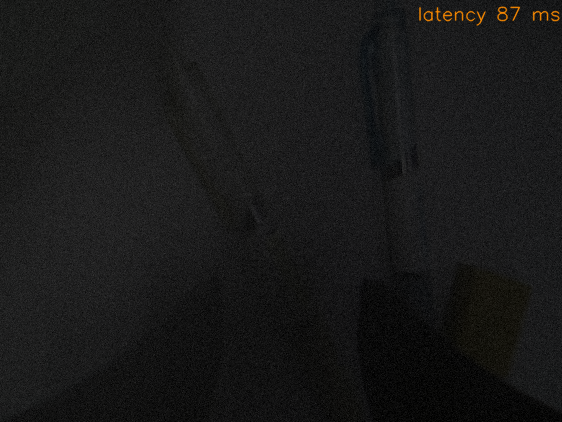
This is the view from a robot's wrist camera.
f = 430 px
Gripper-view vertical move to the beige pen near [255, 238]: Up.
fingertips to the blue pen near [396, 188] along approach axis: 4 cm.
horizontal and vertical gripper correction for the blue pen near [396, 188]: Right 4 cm, up 2 cm.
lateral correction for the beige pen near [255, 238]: Left.
